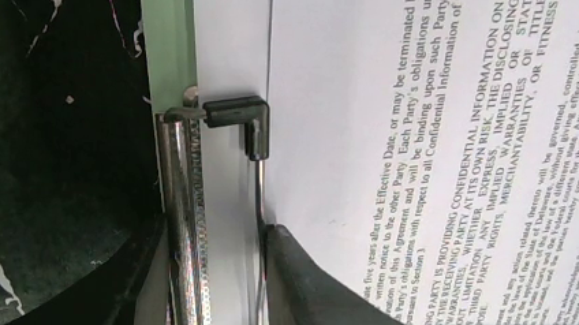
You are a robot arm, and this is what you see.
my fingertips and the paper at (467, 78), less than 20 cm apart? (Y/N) Y
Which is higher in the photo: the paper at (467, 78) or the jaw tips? the paper at (467, 78)
